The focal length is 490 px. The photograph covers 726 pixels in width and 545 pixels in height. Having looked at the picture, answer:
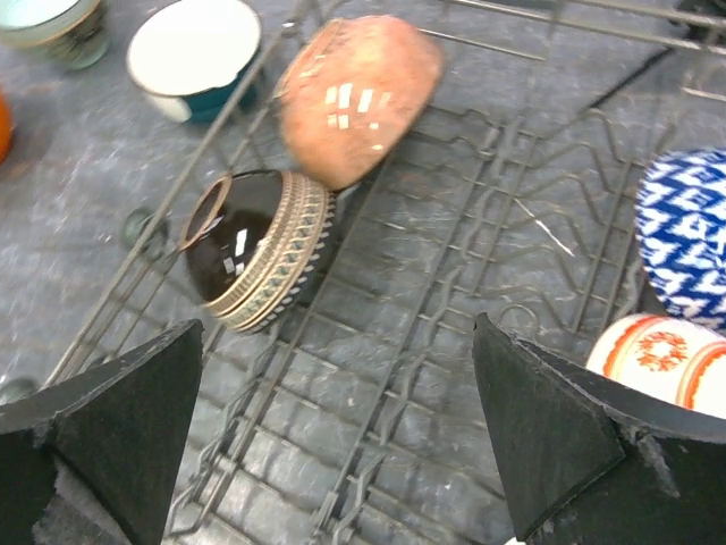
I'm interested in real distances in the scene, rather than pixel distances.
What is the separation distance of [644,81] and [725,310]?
0.746 feet

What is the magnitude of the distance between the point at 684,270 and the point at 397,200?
0.640ft

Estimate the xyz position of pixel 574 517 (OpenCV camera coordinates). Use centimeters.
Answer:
(3.7, 4.3, 8.7)

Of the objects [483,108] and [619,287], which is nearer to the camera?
[619,287]

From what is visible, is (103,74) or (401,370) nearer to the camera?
(401,370)

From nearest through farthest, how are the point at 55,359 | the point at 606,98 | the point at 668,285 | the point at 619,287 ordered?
the point at 668,285 < the point at 619,287 < the point at 55,359 < the point at 606,98

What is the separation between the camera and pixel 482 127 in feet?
1.326

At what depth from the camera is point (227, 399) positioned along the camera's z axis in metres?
0.336

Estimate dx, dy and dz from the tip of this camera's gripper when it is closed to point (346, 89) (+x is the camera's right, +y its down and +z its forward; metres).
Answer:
(-0.002, -0.125, 0.140)

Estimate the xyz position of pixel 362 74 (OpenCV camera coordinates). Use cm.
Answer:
(-0.1, -11.6, 28.7)

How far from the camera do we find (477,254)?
35.6cm

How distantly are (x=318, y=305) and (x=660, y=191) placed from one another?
0.225m

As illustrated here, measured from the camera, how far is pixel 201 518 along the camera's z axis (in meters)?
0.301

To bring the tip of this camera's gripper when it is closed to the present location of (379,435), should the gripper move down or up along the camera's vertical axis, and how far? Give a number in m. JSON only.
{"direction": "down", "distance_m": 0.088}

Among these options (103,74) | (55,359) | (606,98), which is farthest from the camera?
(103,74)

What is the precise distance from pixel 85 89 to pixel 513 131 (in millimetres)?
409

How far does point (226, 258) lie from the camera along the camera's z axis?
0.895 ft

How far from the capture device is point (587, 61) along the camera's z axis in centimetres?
42.0

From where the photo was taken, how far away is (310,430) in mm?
322

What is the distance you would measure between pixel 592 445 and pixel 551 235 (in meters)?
0.302

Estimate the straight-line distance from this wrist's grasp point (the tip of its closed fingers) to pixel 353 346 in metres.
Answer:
0.196

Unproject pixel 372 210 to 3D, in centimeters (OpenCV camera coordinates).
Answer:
(0.7, -4.8, 38.4)

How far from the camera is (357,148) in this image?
298mm

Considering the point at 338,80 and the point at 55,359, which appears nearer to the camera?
the point at 338,80

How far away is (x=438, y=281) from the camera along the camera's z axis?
13.88 inches

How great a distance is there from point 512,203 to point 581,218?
0.050m

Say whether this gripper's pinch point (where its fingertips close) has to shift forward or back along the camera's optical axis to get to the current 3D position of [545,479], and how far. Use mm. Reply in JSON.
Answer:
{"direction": "back", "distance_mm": 50}
